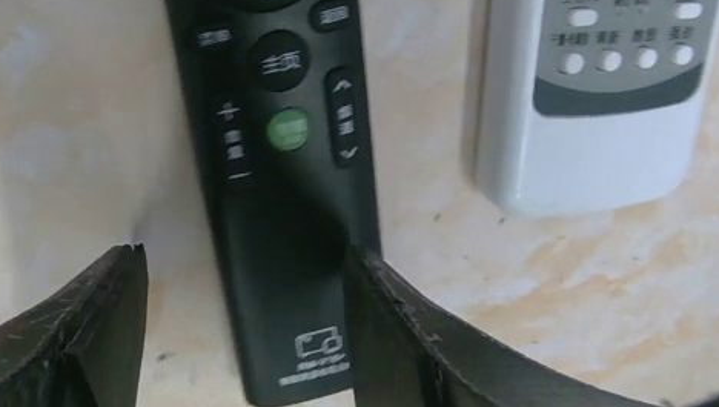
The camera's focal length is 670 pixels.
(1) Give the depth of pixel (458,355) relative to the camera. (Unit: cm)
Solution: ~9.0 centimeters
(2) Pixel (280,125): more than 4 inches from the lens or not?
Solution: yes
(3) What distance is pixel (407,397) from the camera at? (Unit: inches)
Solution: ~3.5 inches
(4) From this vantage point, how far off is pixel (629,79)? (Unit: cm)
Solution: ~16.2 centimeters
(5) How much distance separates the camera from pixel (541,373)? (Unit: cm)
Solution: ~8.6 centimeters
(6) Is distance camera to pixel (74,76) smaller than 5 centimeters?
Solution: no
